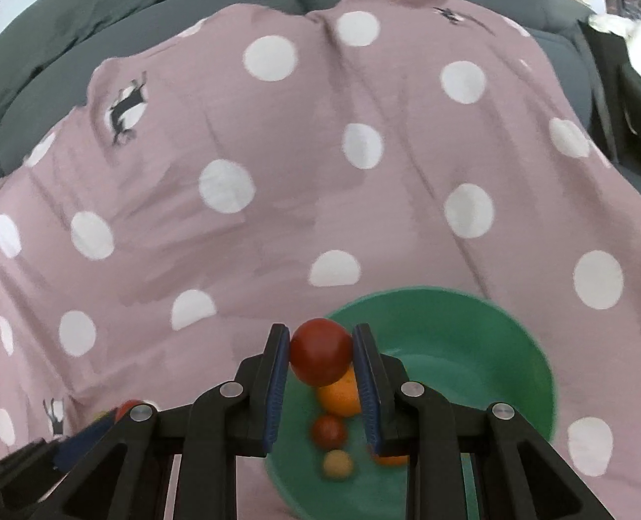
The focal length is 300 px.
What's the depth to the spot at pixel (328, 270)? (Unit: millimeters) 401 mm
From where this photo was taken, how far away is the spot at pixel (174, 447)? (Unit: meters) 0.063 m
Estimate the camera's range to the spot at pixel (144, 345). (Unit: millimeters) 347 mm
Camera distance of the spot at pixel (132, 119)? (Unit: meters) 0.298 m
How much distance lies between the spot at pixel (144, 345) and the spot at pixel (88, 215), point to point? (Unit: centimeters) 18.7 cm
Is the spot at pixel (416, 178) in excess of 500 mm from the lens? no
